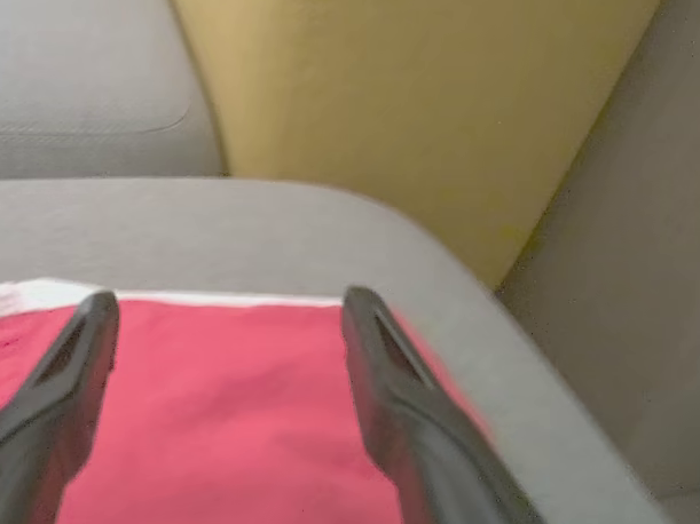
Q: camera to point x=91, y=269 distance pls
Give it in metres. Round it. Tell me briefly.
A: Point x=91, y=269 is at a depth of 0.24 metres.
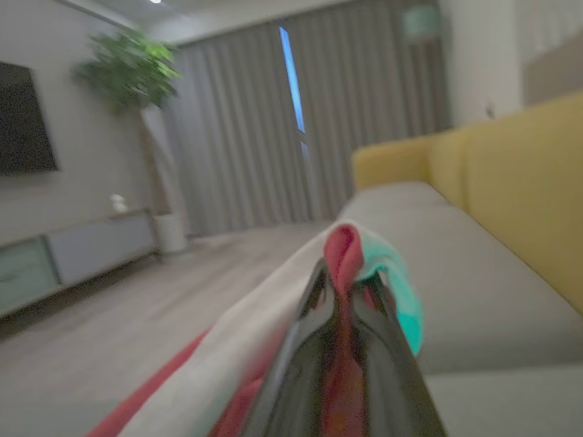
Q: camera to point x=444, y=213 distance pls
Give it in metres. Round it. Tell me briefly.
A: Point x=444, y=213 is at a depth of 1.23 metres.
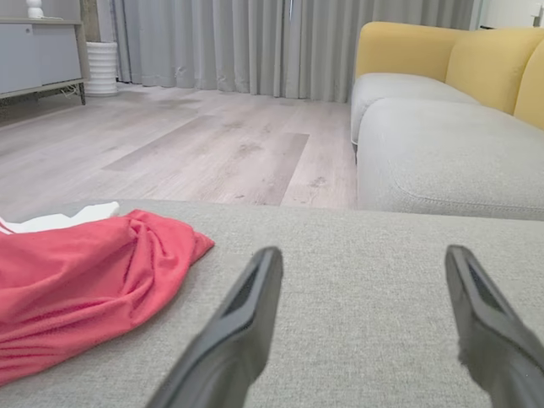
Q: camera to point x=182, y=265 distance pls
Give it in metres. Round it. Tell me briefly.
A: Point x=182, y=265 is at a depth of 0.31 metres.
